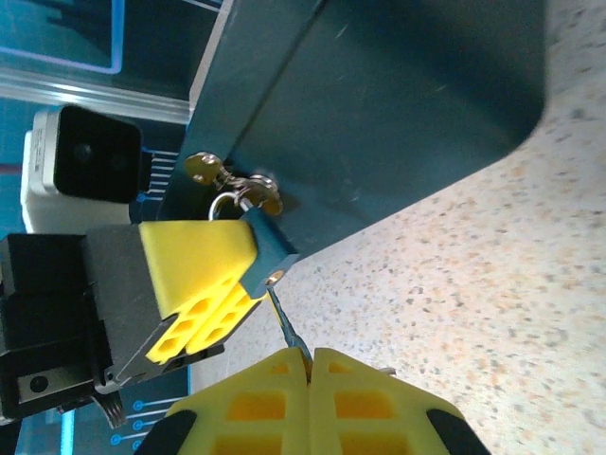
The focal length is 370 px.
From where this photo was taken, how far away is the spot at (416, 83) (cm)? 8.9 cm
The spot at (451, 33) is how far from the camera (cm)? 8.2 cm
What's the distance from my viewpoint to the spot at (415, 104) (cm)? 9.4 cm
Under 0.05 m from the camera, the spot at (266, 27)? Nope
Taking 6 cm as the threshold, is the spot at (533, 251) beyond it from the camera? Yep
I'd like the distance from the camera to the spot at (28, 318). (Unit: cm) 13.6 cm
